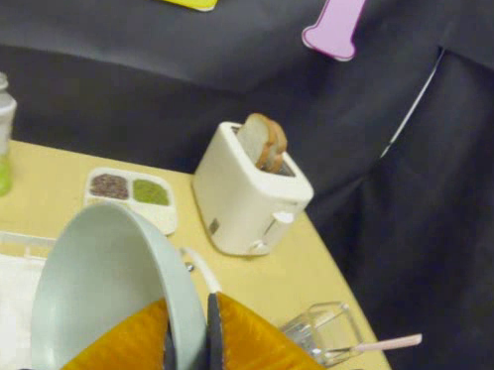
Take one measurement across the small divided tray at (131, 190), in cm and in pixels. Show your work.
Physical size ≈ 18.1 cm
Edges: (87, 177), (176, 210)
Size in the image = √((176 - 87)² + (210 - 177)²) = 95 px
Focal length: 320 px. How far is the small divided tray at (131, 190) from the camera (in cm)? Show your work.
Distance from the camera = focal length · physical size / size in the image = 320 · 18.1 / 95 = 61.0 cm
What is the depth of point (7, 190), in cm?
47.3
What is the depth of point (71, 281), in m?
0.228
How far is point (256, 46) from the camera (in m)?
0.662
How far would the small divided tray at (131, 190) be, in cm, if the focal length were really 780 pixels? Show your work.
Distance from the camera = focal length · physical size / size in the image = 780 · 18.1 / 95 = 148.6 cm
